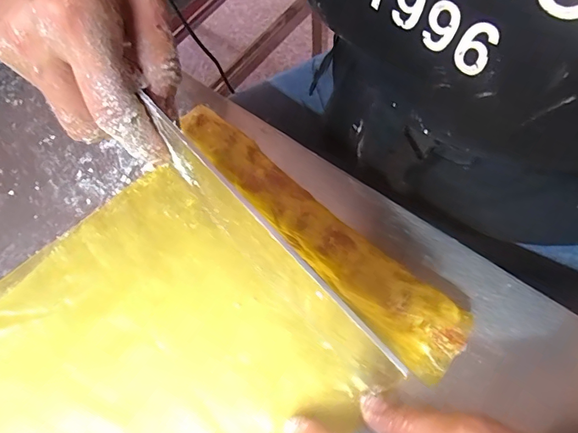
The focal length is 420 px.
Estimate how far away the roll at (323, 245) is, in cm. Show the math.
Endpoints: (200, 105), (454, 357)
Real size ≈ 22.1 cm
Size in the image = √((454 − 200)² + (357 − 105)²) = 358 px
Distance from the camera = focal length × real size / size in the image = 420 × 22.1 / 358 = 25.9 cm
